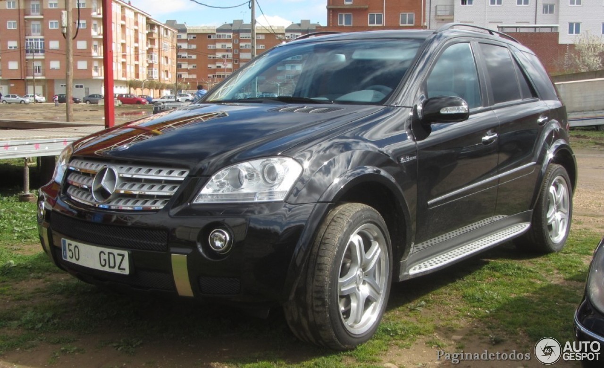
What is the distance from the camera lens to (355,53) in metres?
4.27

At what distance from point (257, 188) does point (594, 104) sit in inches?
883

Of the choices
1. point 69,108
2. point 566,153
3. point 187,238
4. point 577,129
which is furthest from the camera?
point 577,129

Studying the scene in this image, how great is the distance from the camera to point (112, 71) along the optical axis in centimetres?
1116

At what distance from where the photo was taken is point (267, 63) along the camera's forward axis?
4727mm

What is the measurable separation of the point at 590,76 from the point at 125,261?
31.0 m

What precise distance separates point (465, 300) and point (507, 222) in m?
0.88

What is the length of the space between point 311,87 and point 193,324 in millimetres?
1686

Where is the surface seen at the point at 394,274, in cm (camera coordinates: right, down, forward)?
(53, 52, 363)

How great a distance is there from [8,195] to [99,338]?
5484mm

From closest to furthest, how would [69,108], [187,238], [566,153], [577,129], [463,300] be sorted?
[187,238] → [463,300] → [566,153] → [69,108] → [577,129]

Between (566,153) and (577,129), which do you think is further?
(577,129)

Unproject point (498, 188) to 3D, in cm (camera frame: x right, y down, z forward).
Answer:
(138, 3, 446)

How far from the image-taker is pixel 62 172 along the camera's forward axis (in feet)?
11.8

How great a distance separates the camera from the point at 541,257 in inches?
207

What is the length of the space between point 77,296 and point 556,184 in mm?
3850

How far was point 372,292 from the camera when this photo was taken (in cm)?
337

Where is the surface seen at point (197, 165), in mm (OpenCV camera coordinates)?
(-486, -85, 2963)

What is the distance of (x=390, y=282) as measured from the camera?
3.50 m

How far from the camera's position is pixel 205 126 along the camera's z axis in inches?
135

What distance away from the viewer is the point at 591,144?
1933 cm

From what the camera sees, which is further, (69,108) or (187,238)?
(69,108)
